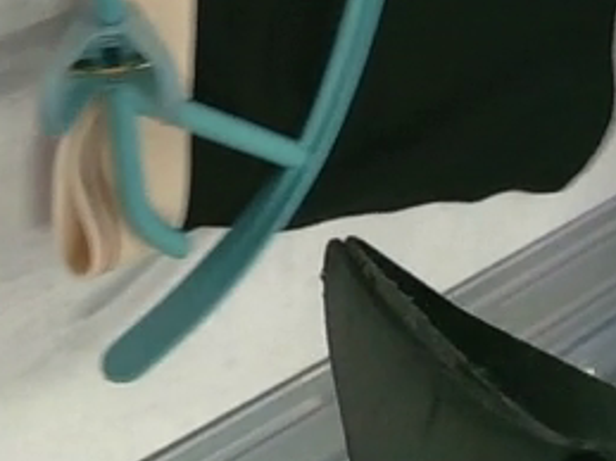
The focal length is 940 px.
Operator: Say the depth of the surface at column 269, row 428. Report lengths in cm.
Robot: about 30.7 centimetres
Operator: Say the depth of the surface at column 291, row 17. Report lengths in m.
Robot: about 0.239 metres
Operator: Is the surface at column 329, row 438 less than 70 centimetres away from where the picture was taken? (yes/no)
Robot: yes
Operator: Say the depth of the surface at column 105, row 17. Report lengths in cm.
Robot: about 19.4 centimetres
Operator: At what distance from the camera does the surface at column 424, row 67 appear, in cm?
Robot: about 27.9 centimetres
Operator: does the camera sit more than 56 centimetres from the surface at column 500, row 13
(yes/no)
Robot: no
